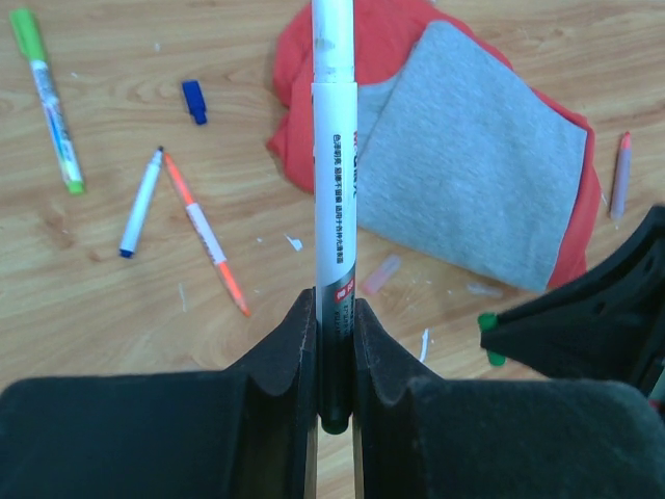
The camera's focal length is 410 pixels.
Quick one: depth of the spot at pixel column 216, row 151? ~0.319 metres
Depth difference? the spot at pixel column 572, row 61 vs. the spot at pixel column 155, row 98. ~0.130 metres
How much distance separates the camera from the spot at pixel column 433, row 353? ~0.341 metres
